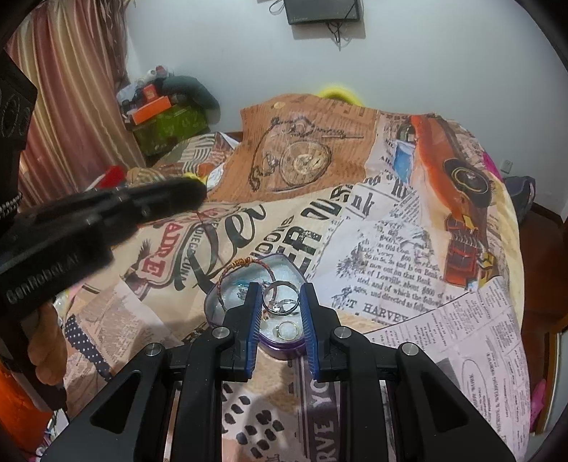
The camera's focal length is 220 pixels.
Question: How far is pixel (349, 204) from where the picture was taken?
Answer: Around 30.7 cm.

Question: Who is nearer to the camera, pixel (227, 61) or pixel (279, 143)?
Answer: Pixel (279, 143).

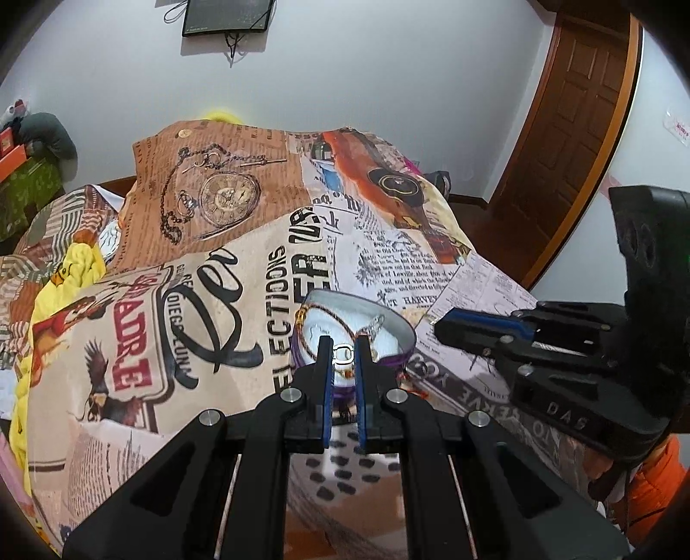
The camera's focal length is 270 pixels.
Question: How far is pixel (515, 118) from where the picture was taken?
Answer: Around 149.2 cm.

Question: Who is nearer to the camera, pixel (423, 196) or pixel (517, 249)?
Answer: Pixel (423, 196).

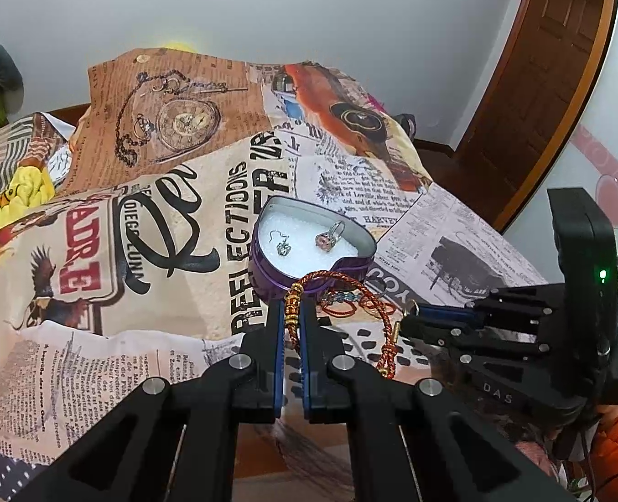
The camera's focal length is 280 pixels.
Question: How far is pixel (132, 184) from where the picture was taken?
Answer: Around 35.6 cm.

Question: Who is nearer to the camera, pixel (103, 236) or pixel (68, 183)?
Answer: Pixel (103, 236).

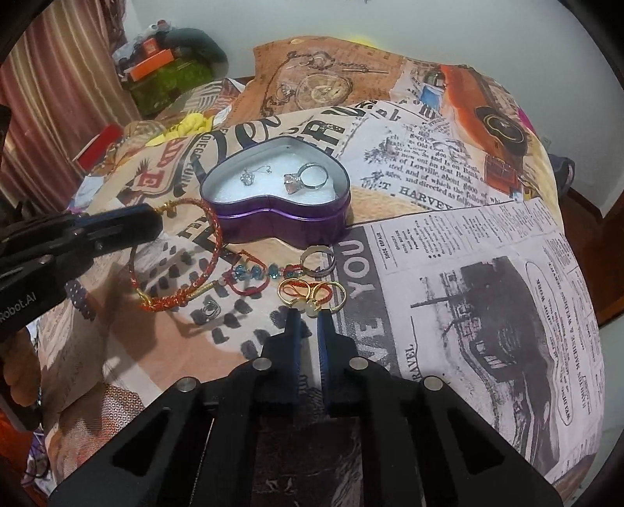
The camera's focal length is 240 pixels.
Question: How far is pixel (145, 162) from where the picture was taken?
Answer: Around 27.3 cm.

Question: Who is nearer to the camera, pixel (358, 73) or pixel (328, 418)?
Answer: Pixel (328, 418).

